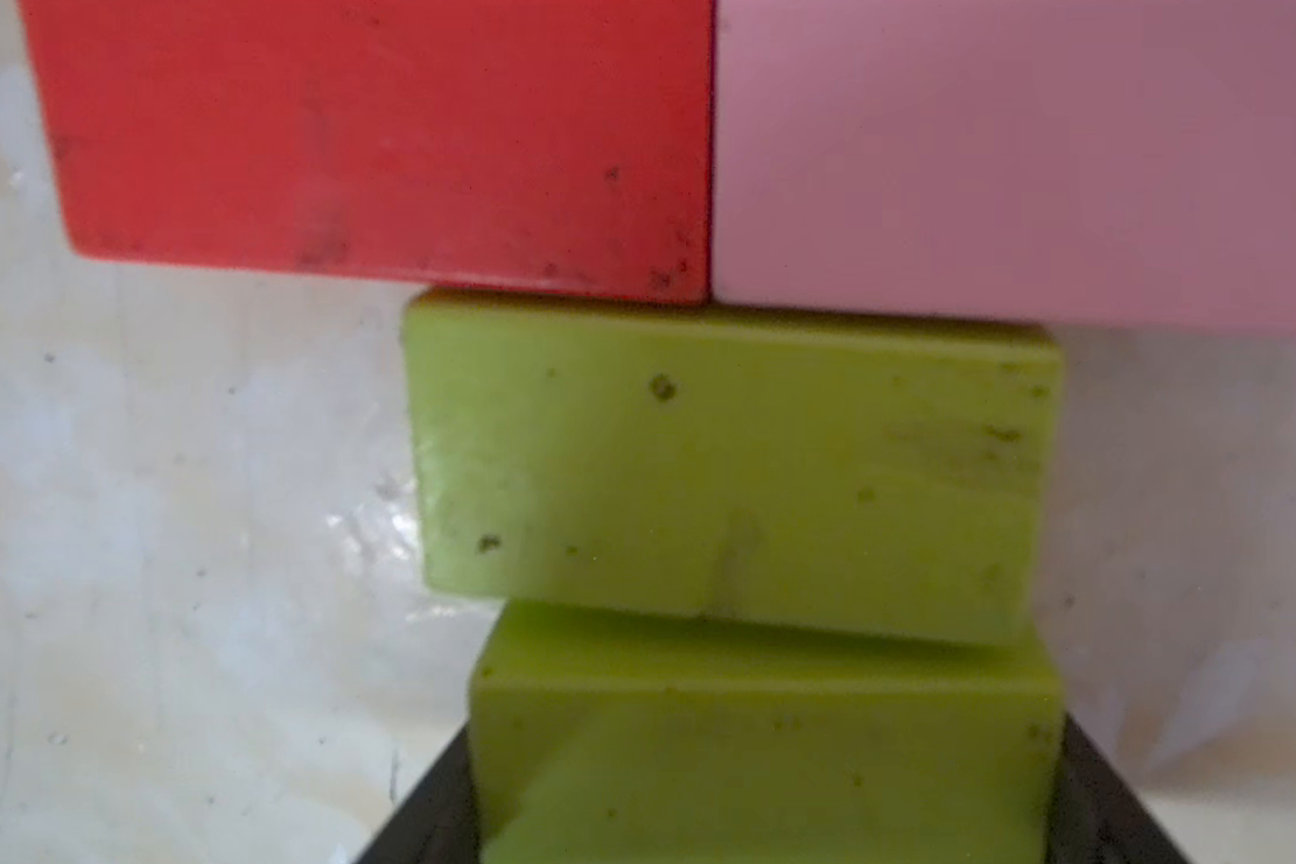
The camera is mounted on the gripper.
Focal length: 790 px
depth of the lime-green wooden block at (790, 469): 73 millimeters
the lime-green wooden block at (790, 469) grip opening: 29 millimeters
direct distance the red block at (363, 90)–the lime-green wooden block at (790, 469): 49 millimeters
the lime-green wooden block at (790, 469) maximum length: 59 millimeters
